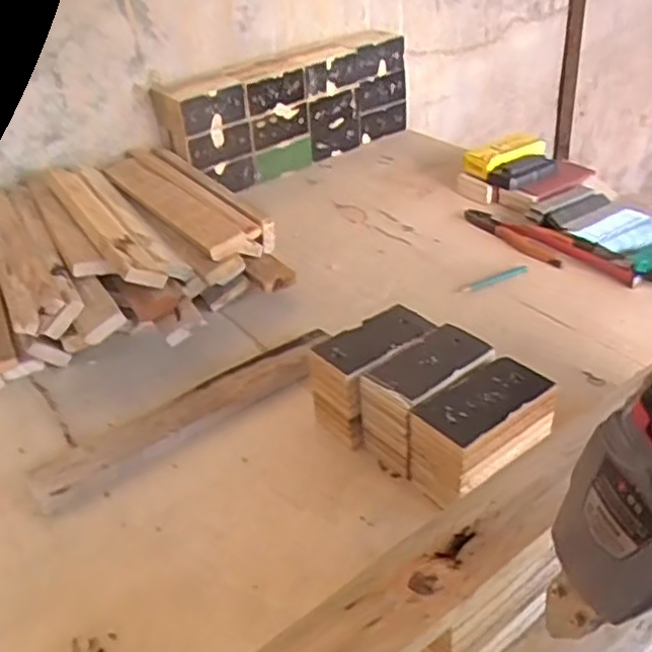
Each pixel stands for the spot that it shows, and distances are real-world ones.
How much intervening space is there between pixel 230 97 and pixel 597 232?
1.878ft

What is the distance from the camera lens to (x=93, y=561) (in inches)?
22.80

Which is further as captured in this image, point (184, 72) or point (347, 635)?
point (184, 72)

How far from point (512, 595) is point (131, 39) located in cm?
93.3

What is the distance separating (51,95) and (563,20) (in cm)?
107.2

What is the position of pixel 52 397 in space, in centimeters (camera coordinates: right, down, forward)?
(-30.3, 7.9, 76.9)

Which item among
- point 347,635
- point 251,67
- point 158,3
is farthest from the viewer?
point 251,67

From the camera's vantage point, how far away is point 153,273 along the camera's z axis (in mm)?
763

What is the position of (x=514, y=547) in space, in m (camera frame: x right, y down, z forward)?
(0.119, 0.139, 0.438)

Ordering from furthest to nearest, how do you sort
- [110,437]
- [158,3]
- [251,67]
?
[251,67] > [158,3] > [110,437]

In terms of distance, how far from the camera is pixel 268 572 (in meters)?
0.566

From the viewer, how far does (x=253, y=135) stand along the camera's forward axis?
1118mm

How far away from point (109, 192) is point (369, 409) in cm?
54.0

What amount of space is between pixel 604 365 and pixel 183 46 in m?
0.781

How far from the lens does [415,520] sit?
23.27 inches

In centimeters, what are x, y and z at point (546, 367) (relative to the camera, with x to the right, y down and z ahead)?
(23.8, 4.4, 75.2)

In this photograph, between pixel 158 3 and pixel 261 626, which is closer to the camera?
pixel 261 626

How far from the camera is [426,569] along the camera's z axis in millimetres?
428

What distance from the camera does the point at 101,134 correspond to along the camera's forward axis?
1.070 m

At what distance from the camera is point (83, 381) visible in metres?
0.789

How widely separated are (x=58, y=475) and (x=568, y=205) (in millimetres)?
750

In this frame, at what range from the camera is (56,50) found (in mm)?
981

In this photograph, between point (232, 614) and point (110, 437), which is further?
point (110, 437)
